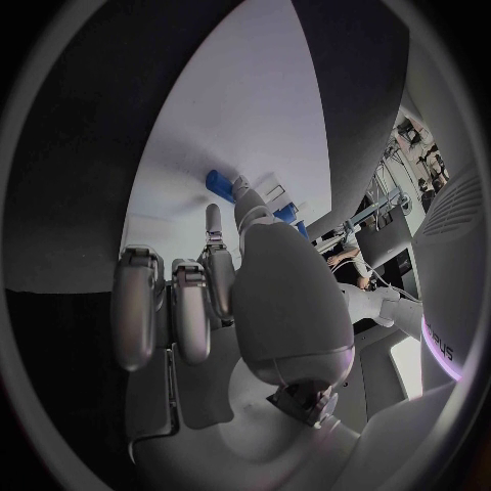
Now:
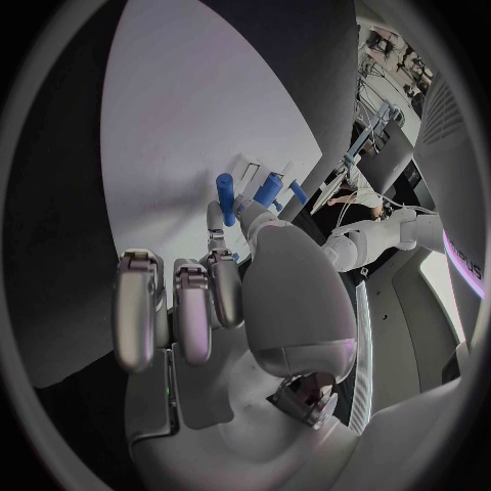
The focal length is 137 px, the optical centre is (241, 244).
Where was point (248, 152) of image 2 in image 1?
[279, 175]
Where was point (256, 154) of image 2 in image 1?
[284, 180]
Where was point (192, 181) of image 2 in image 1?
[228, 172]
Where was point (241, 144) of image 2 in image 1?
[277, 165]
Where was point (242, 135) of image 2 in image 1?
[281, 158]
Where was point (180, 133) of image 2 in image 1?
[240, 125]
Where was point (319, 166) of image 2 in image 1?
[324, 219]
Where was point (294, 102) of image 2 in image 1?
[327, 154]
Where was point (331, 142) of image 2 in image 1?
[341, 203]
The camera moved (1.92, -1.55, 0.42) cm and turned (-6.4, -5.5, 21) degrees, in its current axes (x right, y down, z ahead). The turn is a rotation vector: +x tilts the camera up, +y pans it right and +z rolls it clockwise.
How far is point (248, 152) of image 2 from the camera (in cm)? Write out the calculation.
Match in image 1: (279, 175)
Lens distortion: too large to triangulate
Depth ≈ 12.2 cm
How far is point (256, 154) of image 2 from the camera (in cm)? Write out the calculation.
Match in image 1: (284, 180)
Lens distortion: too large to triangulate
Depth ≈ 13.2 cm
